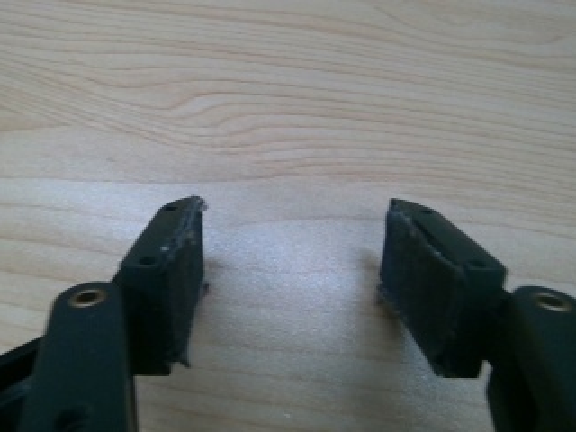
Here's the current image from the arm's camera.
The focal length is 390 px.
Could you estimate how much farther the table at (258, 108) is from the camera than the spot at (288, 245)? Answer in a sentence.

The camera's distance to the table at (258, 108) is greater than its distance to the spot at (288, 245) by 2.5 centimeters.

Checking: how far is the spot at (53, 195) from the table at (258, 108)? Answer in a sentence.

A string stretched from the spot at (53, 195) to the table at (258, 108) would measure 7.3 centimeters.

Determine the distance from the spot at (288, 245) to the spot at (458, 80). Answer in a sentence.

From the spot at (288, 245) to the spot at (458, 80) it is 9.7 centimeters.

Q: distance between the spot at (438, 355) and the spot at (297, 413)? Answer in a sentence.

The estimated distance from the spot at (297, 413) to the spot at (438, 355) is 3.7 centimeters.

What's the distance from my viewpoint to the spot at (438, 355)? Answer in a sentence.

Along the camera's viewing axis, the spot at (438, 355) is 7.5 centimeters out.

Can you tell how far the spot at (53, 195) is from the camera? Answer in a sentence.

Measured from the camera, the spot at (53, 195) is 11.6 centimeters away.

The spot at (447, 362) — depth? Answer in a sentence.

The photo places the spot at (447, 362) at a depth of 7.4 centimeters.

